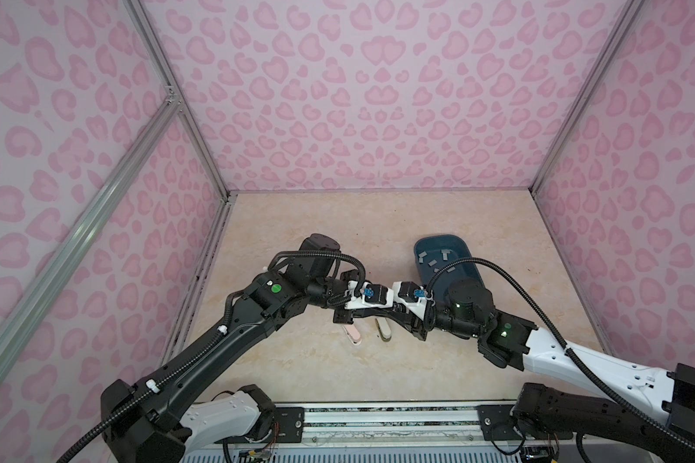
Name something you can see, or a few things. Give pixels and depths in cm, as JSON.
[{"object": "aluminium base rail", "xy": [502, 425], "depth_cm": 74.4}]
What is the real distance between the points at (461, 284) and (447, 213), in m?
0.618
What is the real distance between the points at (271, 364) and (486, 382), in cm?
54.5
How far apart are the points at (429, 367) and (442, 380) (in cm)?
4.2
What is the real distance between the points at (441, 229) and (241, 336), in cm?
80.5
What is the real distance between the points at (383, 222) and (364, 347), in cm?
44.0
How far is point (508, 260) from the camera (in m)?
1.042
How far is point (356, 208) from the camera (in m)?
1.184
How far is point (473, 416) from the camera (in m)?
0.770
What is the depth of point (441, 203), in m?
1.193
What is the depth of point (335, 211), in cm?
118.0
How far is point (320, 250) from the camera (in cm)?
54.3
